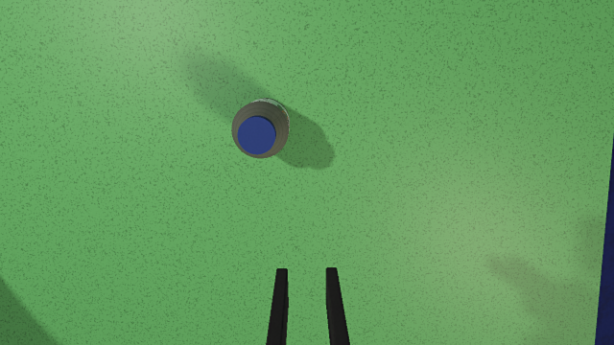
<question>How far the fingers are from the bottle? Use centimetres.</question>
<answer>19.6 cm</answer>
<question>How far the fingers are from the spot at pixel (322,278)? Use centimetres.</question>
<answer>34.0 cm</answer>
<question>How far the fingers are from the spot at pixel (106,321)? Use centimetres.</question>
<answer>43.5 cm</answer>
